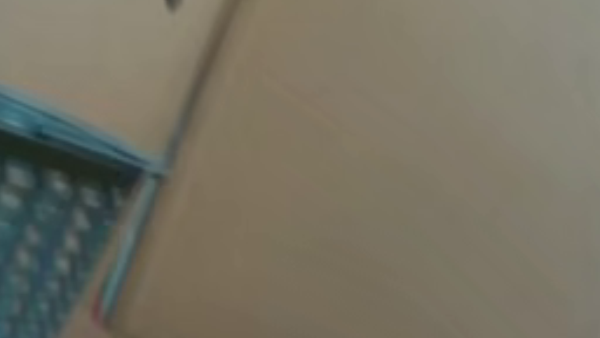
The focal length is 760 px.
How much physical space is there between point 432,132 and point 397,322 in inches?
8.38

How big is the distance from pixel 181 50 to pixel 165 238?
293mm

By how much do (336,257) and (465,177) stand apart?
180 millimetres

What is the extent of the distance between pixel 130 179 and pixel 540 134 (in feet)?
1.334

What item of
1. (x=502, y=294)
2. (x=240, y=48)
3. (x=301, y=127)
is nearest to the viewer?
(x=502, y=294)

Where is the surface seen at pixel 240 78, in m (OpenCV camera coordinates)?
(-0.087, -0.129, 1.096)

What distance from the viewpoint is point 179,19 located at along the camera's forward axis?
114.7cm

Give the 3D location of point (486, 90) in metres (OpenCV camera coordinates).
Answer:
(0.198, -0.083, 0.829)

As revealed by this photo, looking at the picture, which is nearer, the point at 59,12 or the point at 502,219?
the point at 502,219

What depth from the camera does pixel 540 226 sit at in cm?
74.6

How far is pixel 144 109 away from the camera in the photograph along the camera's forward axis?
1.162 m

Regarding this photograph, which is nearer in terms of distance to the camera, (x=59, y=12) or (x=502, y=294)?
(x=502, y=294)

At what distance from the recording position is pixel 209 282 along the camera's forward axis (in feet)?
3.316

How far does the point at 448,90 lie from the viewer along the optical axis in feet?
2.821

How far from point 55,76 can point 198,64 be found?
0.226m

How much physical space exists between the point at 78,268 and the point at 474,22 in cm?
50.5

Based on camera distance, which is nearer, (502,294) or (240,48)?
(502,294)

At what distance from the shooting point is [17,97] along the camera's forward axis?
0.866 meters

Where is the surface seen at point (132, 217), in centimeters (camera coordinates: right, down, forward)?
(-26.0, 7.5, 116.4)

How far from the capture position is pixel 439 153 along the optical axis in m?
0.843

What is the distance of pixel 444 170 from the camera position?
0.833 m

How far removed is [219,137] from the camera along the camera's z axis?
1088mm

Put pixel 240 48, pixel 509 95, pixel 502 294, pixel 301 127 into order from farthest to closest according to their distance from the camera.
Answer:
pixel 240 48 > pixel 301 127 > pixel 509 95 > pixel 502 294
